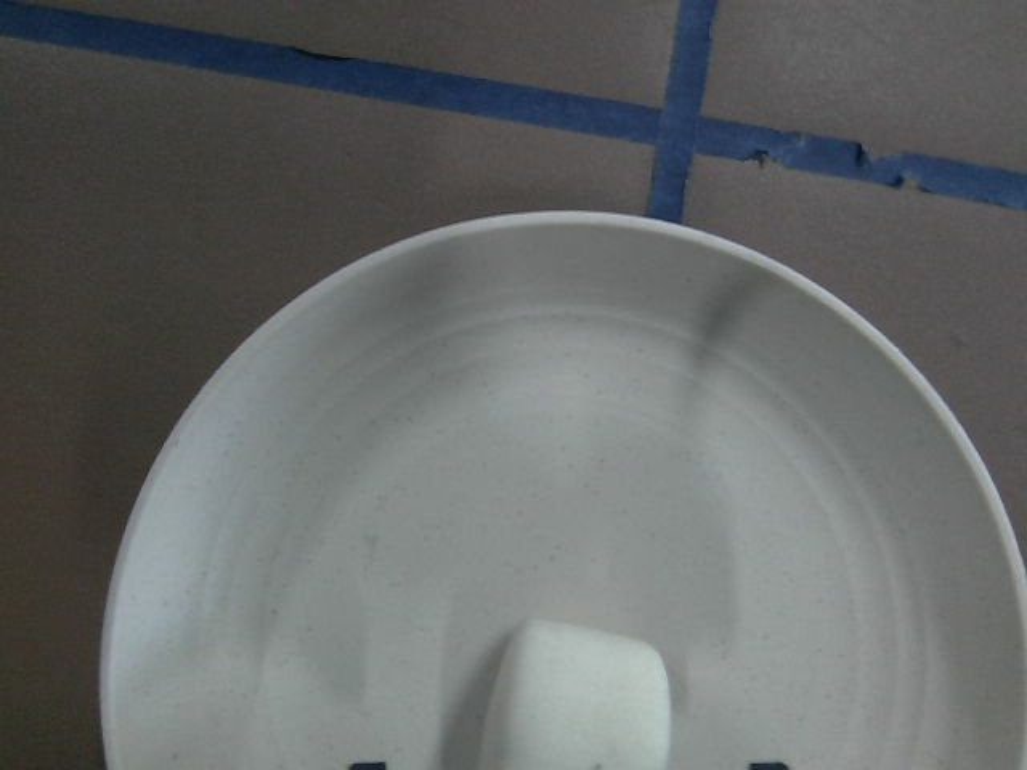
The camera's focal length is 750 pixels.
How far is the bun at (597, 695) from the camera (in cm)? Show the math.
Actual size: about 3.8 cm
Opposite edges: (491, 695), (669, 695)
Apparent size = 669 - 491 = 178 px
Depth = focal length * actual size / apparent size = 750 * 3.8 / 178 = 16.0 cm
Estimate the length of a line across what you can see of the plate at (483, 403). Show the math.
Actual size: about 18.3 cm
Opposite edges: (142, 490), (995, 490)
Apparent size = 995 - 142 = 853 px
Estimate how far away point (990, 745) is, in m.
0.16
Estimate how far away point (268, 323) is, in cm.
16.2
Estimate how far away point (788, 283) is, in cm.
16.4
